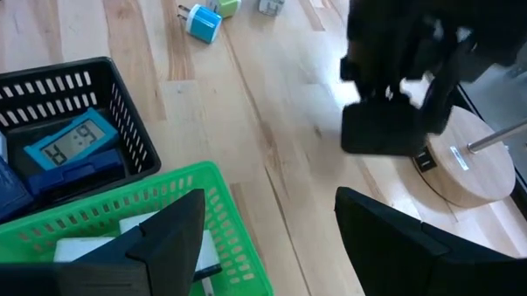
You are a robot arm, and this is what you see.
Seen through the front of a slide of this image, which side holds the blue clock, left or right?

Left

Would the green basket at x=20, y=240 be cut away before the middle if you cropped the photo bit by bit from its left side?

Yes

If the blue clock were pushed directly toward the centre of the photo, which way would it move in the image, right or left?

Right

